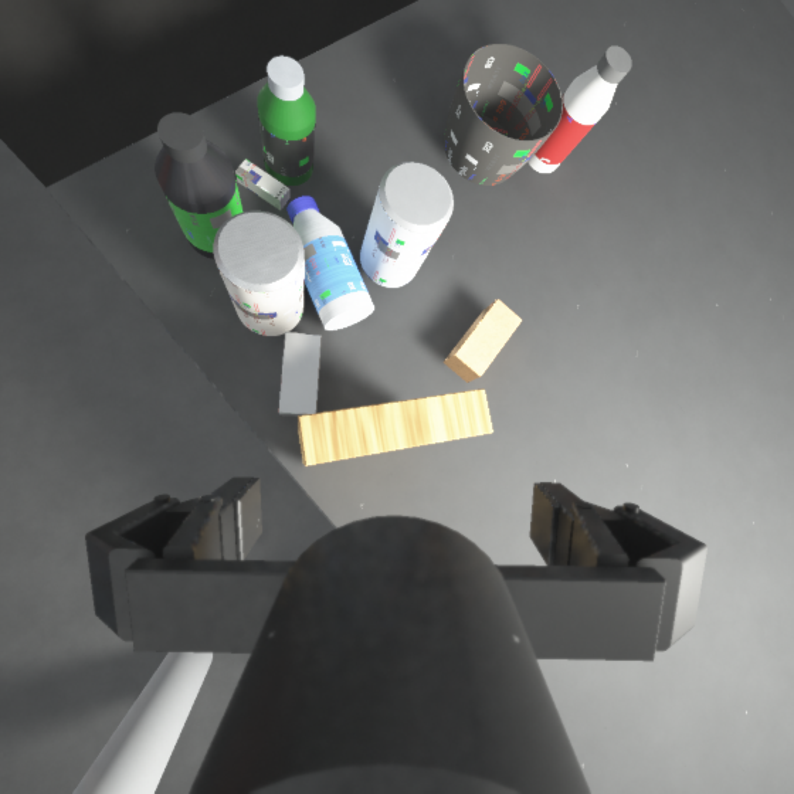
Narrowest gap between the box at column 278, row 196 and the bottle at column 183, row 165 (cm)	3.1 centimetres
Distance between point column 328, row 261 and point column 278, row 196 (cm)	10.5 centimetres
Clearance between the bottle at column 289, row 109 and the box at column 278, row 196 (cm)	0.8 centimetres
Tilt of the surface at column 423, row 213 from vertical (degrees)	90 degrees
